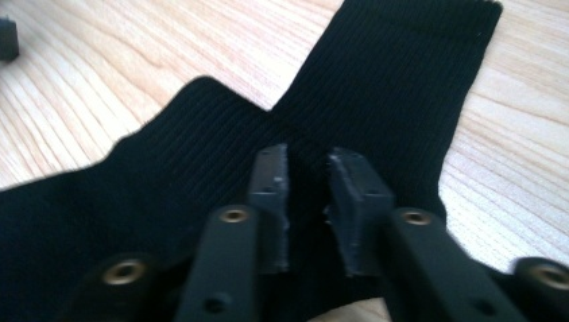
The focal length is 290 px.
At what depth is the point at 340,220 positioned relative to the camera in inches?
3.33

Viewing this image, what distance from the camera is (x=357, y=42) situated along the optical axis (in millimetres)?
142

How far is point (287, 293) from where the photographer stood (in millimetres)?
92

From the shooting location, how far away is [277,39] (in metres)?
0.156

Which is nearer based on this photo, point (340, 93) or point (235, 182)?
point (235, 182)

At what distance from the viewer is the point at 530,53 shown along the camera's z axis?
5.32 inches

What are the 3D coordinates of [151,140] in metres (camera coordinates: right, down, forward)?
(-0.054, -0.008, 0.119)

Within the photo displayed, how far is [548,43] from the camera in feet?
0.446

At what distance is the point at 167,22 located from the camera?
0.172 meters

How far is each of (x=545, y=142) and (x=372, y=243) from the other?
0.329 ft

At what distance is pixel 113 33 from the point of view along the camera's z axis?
174mm

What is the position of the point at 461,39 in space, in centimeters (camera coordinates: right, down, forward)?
(8.6, -5.9, 14.1)

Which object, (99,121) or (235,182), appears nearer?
(235,182)

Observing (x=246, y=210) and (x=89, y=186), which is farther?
(x=89, y=186)

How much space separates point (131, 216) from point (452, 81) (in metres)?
0.148

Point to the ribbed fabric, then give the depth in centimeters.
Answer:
(375, 101), 12.5 centimeters

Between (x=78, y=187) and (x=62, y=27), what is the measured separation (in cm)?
12.6

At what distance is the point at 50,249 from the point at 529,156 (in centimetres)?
18.5
